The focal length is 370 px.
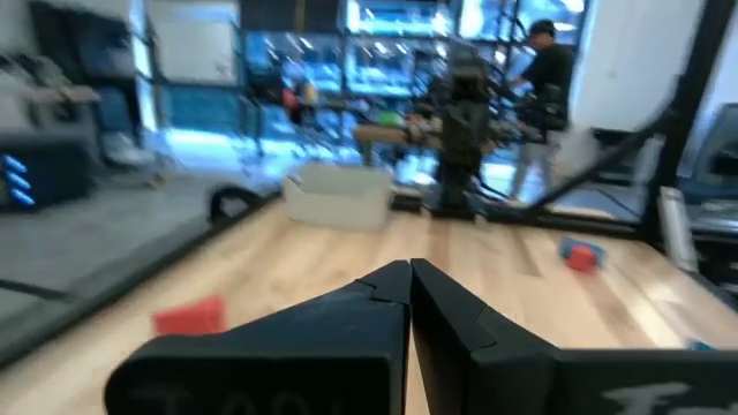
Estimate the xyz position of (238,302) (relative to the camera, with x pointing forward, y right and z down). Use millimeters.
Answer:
(425, -154, 104)

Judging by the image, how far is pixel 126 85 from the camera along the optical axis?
383.6 cm

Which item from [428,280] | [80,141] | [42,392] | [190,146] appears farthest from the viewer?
[190,146]

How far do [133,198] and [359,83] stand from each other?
2410 millimetres

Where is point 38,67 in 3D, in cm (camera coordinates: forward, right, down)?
(287.2, -259.3, -112.1)

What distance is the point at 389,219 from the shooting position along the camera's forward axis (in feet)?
2.37

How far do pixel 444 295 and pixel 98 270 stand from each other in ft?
8.11

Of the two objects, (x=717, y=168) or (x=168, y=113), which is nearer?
(x=717, y=168)

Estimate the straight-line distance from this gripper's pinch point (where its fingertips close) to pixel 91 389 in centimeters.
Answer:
32.5

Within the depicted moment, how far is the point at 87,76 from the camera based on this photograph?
3.55 metres

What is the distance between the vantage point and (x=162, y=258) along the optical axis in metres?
0.48

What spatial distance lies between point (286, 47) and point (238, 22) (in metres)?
0.60

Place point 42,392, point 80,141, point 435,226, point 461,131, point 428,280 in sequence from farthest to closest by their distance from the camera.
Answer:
point 80,141 > point 435,226 > point 461,131 > point 42,392 > point 428,280

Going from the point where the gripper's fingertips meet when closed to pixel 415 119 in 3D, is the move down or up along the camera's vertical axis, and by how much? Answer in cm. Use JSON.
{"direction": "up", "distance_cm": 16.5}

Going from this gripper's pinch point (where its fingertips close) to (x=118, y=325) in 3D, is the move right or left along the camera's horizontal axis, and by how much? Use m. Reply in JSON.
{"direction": "left", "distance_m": 0.266}

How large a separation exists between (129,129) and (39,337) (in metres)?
4.37

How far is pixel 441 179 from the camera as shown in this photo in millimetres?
755

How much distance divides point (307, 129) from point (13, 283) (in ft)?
9.29

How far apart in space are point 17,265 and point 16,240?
0.40 m

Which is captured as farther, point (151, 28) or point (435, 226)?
point (151, 28)

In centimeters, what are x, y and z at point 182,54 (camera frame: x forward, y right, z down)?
(420.1, -215.5, -178.1)

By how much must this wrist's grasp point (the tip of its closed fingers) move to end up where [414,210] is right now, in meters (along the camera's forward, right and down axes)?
(0.657, 0.075, -0.022)

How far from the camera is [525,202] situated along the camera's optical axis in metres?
0.79

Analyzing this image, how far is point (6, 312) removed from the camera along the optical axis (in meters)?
1.63

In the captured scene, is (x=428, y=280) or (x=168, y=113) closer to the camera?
(x=428, y=280)

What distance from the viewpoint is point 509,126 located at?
578mm

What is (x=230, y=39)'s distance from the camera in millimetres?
4089
